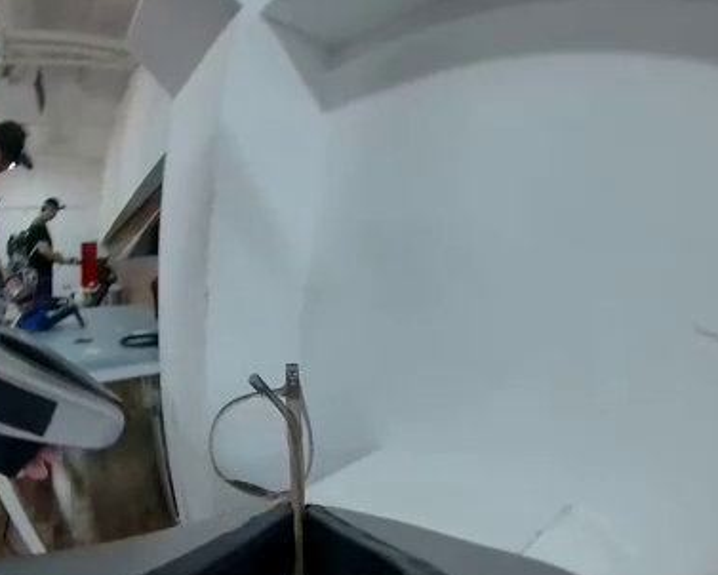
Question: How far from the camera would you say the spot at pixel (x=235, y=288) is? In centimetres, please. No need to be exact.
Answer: About 44 centimetres from the camera.

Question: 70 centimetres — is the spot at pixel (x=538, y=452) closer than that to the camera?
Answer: Yes.

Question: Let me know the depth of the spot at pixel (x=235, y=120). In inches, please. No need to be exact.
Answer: 16 inches or so.

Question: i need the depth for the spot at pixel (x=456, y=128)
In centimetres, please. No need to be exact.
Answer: The spot at pixel (x=456, y=128) sits about 37 centimetres away.

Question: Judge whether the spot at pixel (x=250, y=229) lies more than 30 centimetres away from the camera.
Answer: Yes.

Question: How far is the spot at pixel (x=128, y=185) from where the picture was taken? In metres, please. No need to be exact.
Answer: Its depth is about 1.47 metres.

